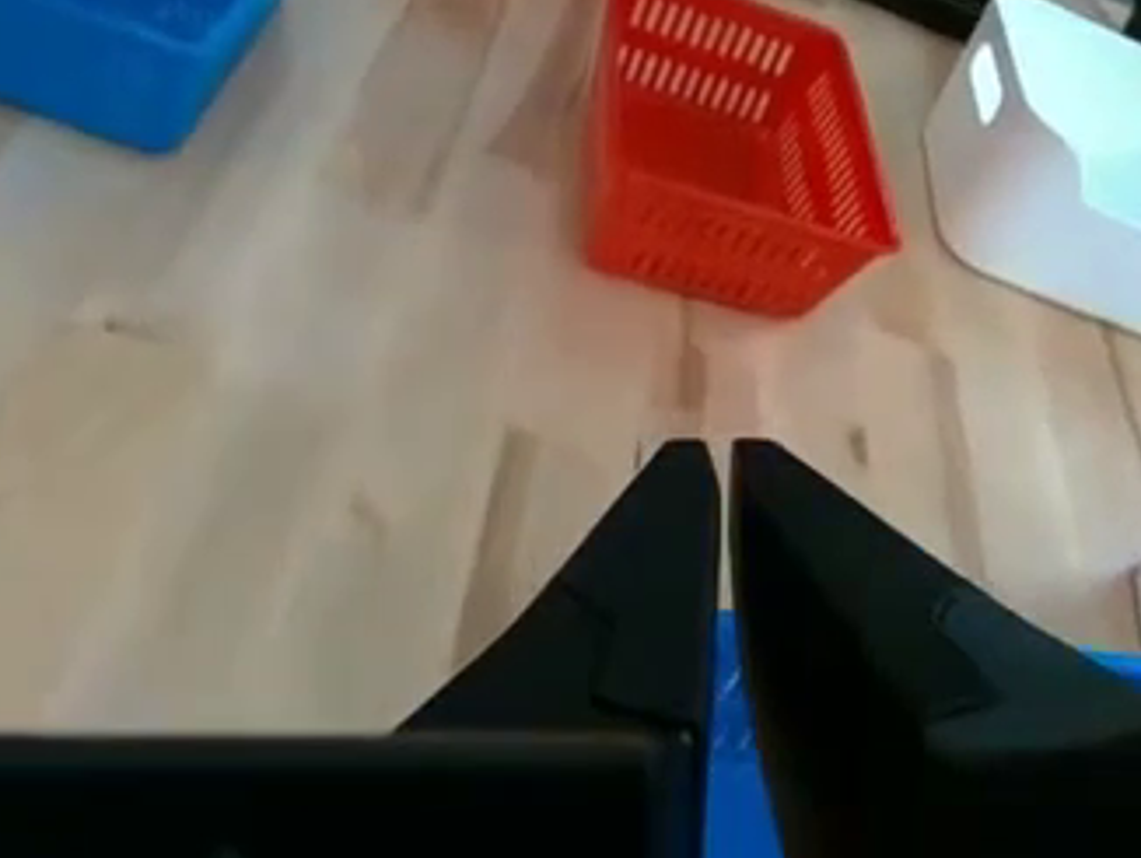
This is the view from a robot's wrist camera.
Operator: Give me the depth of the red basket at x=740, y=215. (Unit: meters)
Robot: 0.406
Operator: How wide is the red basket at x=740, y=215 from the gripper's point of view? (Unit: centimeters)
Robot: 11.6
